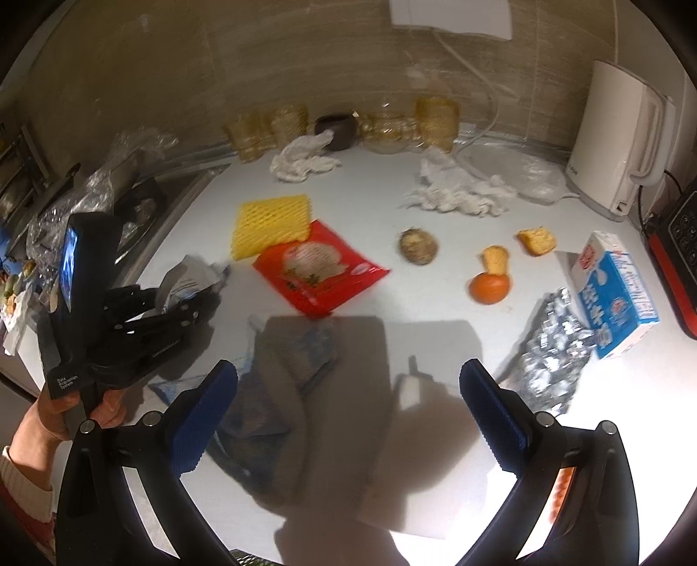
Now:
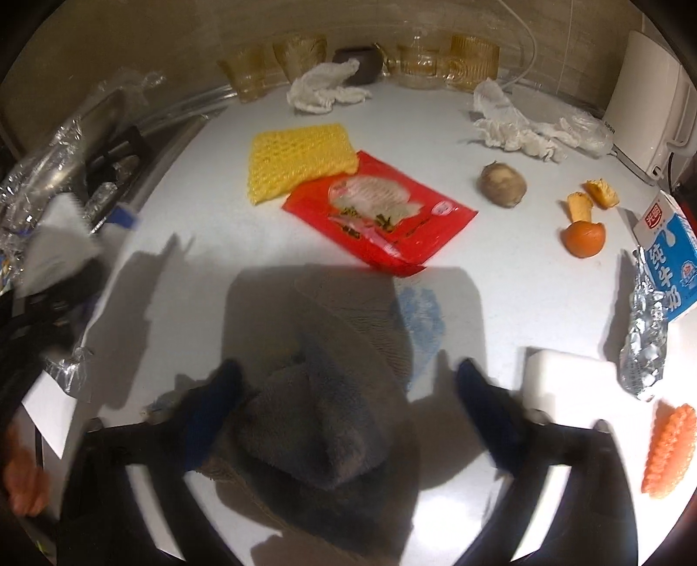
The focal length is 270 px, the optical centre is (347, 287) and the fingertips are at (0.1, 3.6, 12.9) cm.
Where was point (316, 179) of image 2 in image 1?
[278, 244]
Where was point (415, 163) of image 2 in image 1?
[356, 229]
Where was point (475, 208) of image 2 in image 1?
[388, 267]
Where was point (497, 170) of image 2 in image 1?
[409, 235]
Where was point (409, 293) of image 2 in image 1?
[315, 330]
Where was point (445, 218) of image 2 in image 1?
[359, 276]
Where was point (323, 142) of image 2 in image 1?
[288, 213]
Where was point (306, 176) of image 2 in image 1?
[271, 242]
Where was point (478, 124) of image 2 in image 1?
[411, 192]
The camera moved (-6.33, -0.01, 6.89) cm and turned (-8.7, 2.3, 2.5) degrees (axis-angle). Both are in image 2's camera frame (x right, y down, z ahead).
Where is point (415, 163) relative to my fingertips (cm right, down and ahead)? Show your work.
Match in image 1: (356, 229)
Lens distortion: too large to triangulate
Estimated depth: about 20.2 cm
Right of the camera: about 5.7 cm
Down from the camera: about -10.2 cm
Offset = (right, down, depth) - fingertips = (5.7, -10.2, 20.2) - (0.1, 3.6, 12.9) = (5.6, -13.8, 7.3) cm
Between the fingers? no
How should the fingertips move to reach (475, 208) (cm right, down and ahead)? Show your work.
Match in image 1: (388, 267)
Lens distortion: too large to triangulate
Estimated depth: about 17.2 cm
Right of the camera: about 9.2 cm
Down from the camera: about -5.6 cm
Offset = (right, down, depth) - fingertips = (9.2, -5.6, 17.2) - (0.1, 3.6, 12.9) = (9.1, -9.2, 4.3) cm
Between the fingers? no
